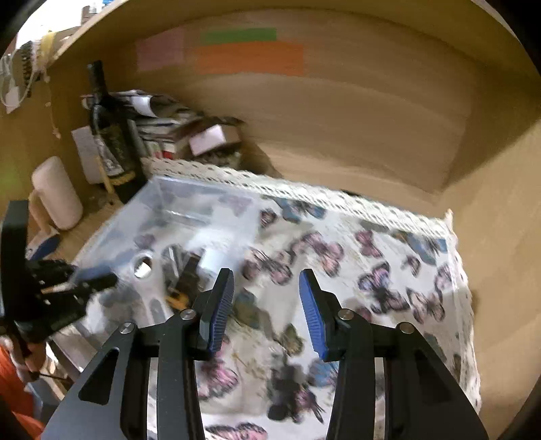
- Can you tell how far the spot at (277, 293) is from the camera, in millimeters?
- 231 millimeters.
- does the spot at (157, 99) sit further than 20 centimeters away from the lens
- Yes.
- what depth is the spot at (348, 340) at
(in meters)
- 0.062 meters.
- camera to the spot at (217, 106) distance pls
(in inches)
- 14.1 inches.
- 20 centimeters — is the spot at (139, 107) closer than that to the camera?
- No.
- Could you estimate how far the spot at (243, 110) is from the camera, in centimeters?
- 35.2 centimeters.
